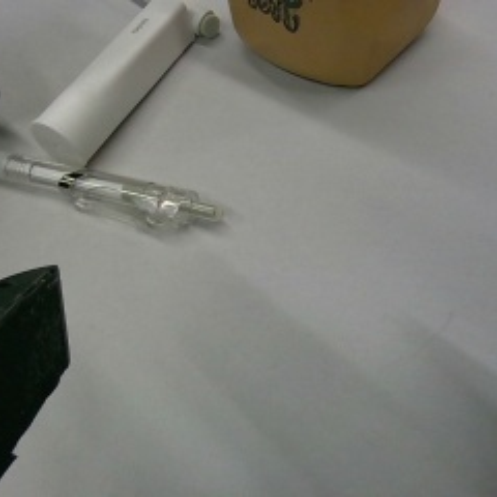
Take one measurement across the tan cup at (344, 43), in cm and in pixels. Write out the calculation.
True size ≈ 6.6 cm
Endpoints: (245, 43), (411, 43)
Size in pixels = 411 - 245 = 166 px
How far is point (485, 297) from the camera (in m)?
0.124
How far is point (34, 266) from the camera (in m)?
0.162
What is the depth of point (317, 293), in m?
0.135
